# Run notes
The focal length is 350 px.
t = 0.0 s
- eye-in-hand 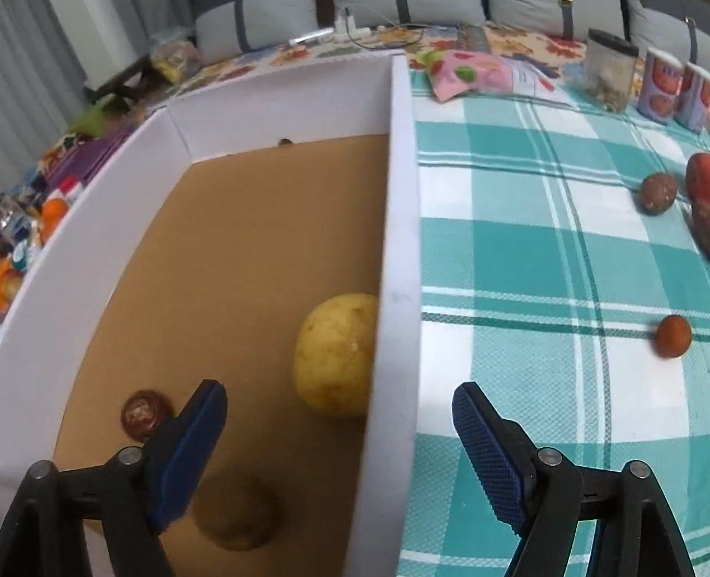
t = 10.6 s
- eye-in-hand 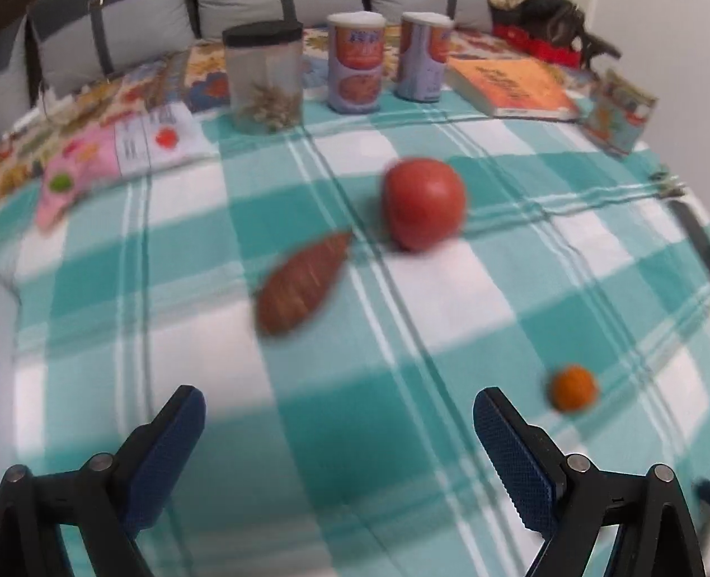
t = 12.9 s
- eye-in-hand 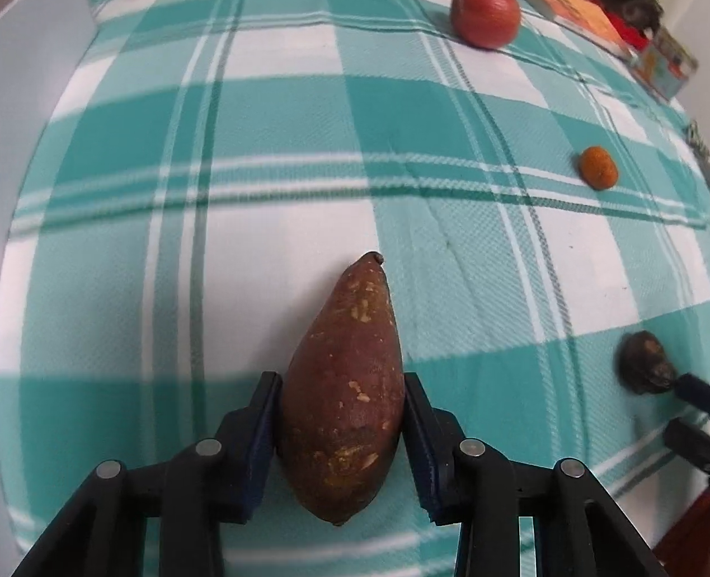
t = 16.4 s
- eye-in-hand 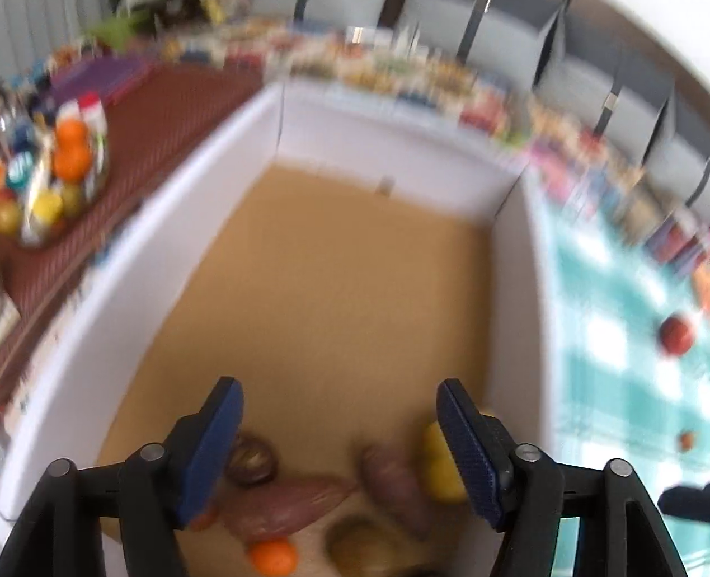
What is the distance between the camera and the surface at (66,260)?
Approximately 14 inches.
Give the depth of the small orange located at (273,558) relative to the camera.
Approximately 7 inches.
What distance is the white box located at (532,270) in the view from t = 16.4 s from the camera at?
Approximately 11 inches.
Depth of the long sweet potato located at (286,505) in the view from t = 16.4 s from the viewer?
Approximately 7 inches.
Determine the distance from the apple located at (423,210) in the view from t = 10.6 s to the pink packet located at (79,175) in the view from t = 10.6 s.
Approximately 13 inches.
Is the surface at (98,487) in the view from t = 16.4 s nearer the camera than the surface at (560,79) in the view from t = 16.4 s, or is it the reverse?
The surface at (98,487) in the view from t = 16.4 s.
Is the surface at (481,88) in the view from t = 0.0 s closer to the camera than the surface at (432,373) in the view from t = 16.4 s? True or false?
False.
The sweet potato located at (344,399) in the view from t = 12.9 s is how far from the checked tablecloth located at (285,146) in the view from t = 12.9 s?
Approximately 5 inches.
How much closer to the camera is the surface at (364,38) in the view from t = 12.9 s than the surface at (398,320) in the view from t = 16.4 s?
4 inches.
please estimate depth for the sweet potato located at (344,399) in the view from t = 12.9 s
Approximately 4 inches.
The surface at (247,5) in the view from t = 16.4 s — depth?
Approximately 37 inches.
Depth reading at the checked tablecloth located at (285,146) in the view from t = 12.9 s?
Approximately 6 inches.
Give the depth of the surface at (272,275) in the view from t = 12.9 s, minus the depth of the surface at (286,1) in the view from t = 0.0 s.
-32 inches.
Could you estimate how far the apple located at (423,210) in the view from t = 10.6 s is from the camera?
Approximately 9 inches.
